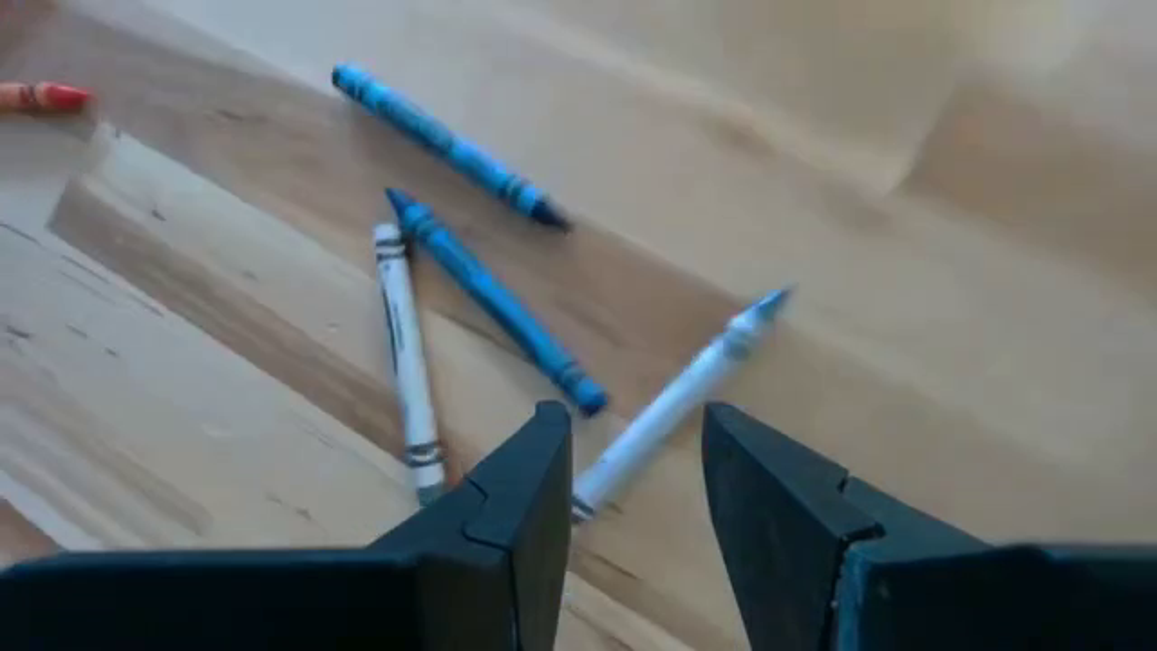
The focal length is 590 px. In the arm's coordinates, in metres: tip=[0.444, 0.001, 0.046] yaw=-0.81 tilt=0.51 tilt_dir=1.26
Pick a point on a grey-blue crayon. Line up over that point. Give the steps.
Grey-blue crayon: at (355, 82)
Going straight down, the gripper lands at: (676, 409)
Offset right in the image ≈ -0.099 m
Offset up in the image ≈ 0.099 m
Image right, in the arm's axes = (cos(yaw), sin(yaw)) = (cos(-0.81), sin(-0.81)) = (0.689, -0.724)
Image up, in the arm's axes = (-sin(yaw), cos(yaw)) = (0.724, 0.689)
Move = offset right × image right + offset up × image up = -0.099 × (0.689, -0.724) + 0.099 × (0.724, 0.689) = (0.003, 0.140) m
New position = tip + move = (0.444, 0.001) + (0.003, 0.140) = (0.447, 0.141) m
Distance to move = √(0.003² + 0.140²) = 0.140 m
Lined up before moving (within 0.02 m)? 0.140 ≥ 0.02, so no
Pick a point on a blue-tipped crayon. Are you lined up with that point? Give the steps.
Blue-tipped crayon: at (420, 225)
Going straight down, the gripper lands at: (676, 409)
Offset right in the image ≈ -0.075 m
Offset up in the image ≈ 0.053 m
Image right, in the arm's axes = (cos(yaw), sin(yaw)) = (cos(-0.81), sin(-0.81)) = (0.689, -0.724)
Image up, in the arm's axes = (-sin(yaw), cos(yaw)) = (0.724, 0.689)
Move = offset right × image right + offset up × image up = -0.075 × (0.689, -0.724) + 0.053 × (0.724, 0.689) = (-0.013, 0.091) m
New position = tip + move = (0.444, 0.001) + (-0.013, 0.091) = (0.431, 0.092) m
Distance to move = √((-0.013)² + 0.091²) = 0.092 m
Lined up (within 0.02 m)? 0.092 ≥ 0.02, so no
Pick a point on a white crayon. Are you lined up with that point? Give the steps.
White crayon: at (633, 449)
Going straight down, the gripper lands at: (676, 409)
Offset right in the image ≈ -0.012 m
Offset up in the image ≈ -0.011 m
Image right, in the arm's axes = (cos(yaw), sin(yaw)) = (cos(-0.81), sin(-0.81)) = (0.689, -0.724)
Image up, in the arm's axes = (-sin(yaw), cos(yaw)) = (0.724, 0.689)
Move = offset right × image right + offset up × image up = -0.012 × (0.689, -0.724) + (-0.011) × (0.724, 0.689) = (-0.016, 0.001) m
New position = tip + move = (0.444, 0.001) + (-0.016, 0.001) = (0.428, 0.002) m
Distance to move = √((-0.016)² + 0.001²) = 0.016 m
Lined up (within 0.02 m)? 0.016 < 0.02, so yes
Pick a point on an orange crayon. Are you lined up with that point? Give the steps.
Orange crayon: at (26, 98)
Going straight down, the gripper lands at: (676, 409)
Offset right in the image ≈ -0.228 m
Offset up in the image ≈ 0.106 m
Image right, in the arm's axes = (cos(yaw), sin(yaw)) = (cos(-0.81), sin(-0.81)) = (0.689, -0.724)
Image up, in the arm's axes = (-sin(yaw), cos(yaw)) = (0.724, 0.689)
Move = offset right × image right + offset up × image up = -0.228 × (0.689, -0.724) + 0.106 × (0.724, 0.689) = (-0.080, 0.238) m
New position = tip + move = (0.444, 0.001) + (-0.080, 0.238) = (0.364, 0.239) m
Distance to move = √((-0.080)² + 0.238²) = 0.251 m
Lined up (within 0.02 m)? 0.251 ≥ 0.02, so no
